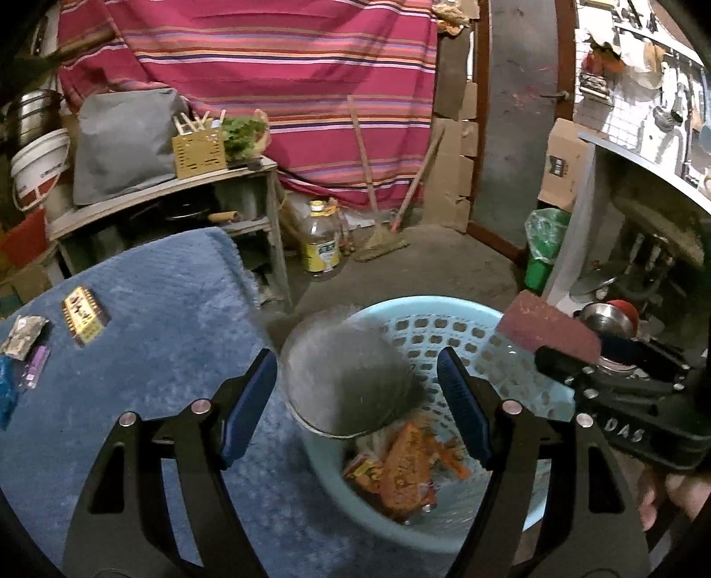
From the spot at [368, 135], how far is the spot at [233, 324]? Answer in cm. ~127.7 cm
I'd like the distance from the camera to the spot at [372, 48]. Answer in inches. Estimated at 38.3 in.
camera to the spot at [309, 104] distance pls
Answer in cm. About 103.5 cm from the camera.
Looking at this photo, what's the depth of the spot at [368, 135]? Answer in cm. Its depth is about 124.7 cm.
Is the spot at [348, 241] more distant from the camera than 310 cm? no
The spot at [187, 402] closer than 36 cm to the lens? yes
